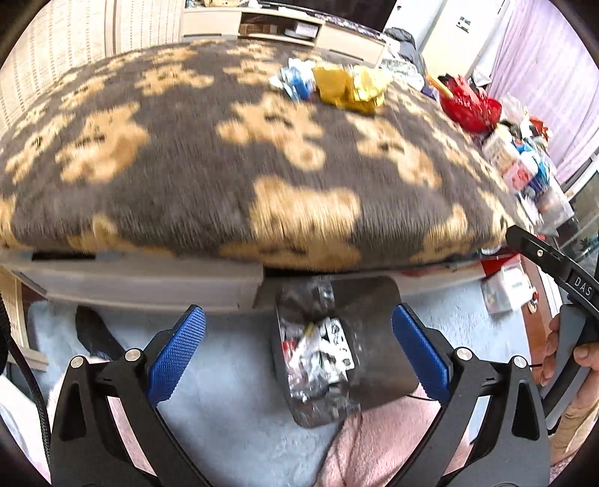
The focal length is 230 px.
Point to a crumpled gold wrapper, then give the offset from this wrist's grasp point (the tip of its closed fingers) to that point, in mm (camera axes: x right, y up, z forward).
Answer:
[350,88], offset (62, 224, 105)

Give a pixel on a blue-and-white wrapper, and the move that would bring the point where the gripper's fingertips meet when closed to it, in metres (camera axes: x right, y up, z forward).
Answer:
[296,81], offset (-0.004, 0.219, 0.089)

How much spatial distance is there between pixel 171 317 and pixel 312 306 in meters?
0.312

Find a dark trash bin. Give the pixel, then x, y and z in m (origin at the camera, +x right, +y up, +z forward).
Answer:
(378, 360), at (0.140, -0.212, 0.358)

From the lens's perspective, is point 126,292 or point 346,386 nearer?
point 126,292

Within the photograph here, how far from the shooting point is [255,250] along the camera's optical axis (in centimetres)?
17.1

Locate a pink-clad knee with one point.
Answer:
(378, 446)

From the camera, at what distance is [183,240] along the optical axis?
5.63 inches

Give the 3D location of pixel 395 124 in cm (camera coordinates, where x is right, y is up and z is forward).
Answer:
(13.8, 16.8, 28.2)

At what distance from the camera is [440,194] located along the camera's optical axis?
220 mm

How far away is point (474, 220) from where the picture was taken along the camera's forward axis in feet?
0.727

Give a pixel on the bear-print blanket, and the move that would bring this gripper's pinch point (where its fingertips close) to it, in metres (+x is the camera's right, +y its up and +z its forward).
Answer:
(210, 157), offset (-0.069, 0.099, 0.029)

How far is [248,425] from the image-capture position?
14.05 inches

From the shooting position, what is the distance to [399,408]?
1.178 feet

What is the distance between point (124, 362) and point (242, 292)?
0.293 m

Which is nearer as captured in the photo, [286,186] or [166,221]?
[166,221]

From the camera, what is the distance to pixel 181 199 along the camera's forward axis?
0.445 feet

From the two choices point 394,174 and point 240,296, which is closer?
point 394,174

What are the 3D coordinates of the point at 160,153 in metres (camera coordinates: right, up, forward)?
(-0.112, 0.070, 0.150)

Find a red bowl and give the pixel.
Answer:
[471,109]

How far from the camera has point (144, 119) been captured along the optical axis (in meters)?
0.167

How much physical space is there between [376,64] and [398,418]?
189.6 cm

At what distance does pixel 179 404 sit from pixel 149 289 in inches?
10.56
